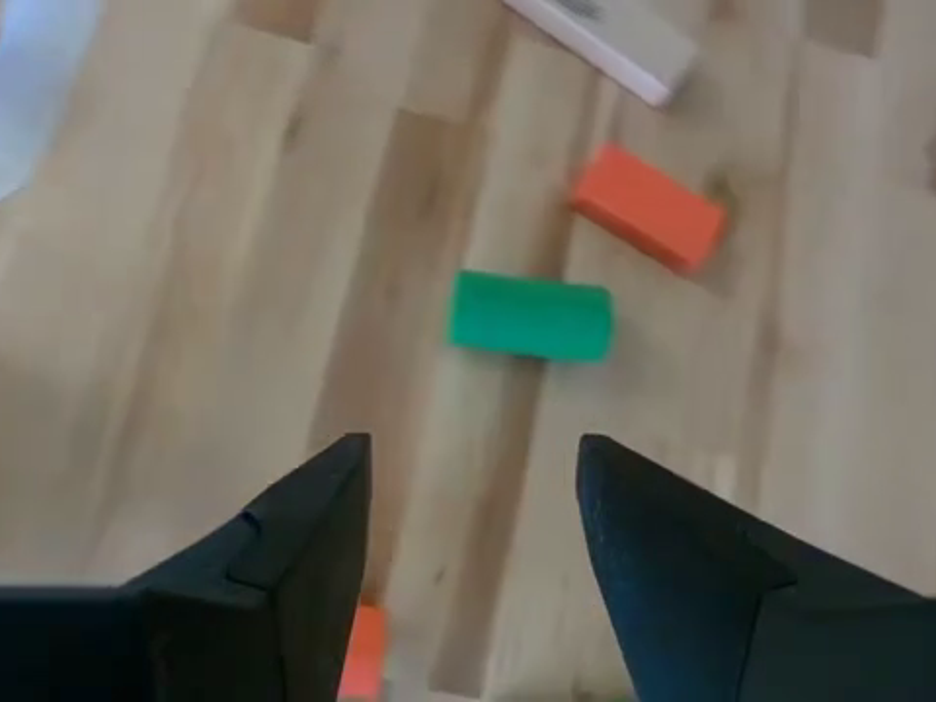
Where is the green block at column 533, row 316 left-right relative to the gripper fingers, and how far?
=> right: 3.0 centimeters
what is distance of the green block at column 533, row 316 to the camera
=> 24.2 centimeters
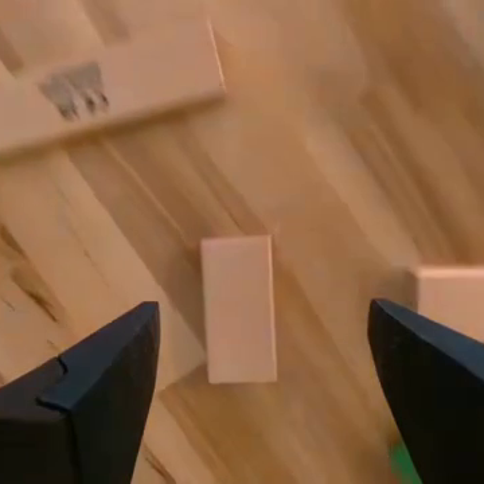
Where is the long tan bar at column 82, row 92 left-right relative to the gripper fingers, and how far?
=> left: 7.4 centimeters
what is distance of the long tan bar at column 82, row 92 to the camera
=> 19.0 centimeters
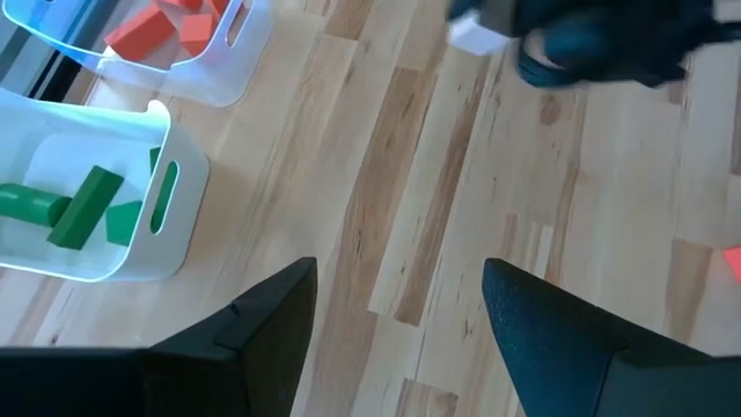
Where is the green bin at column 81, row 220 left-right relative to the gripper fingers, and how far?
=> left: 26.8 centimeters
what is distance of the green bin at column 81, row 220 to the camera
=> 32.7 centimeters
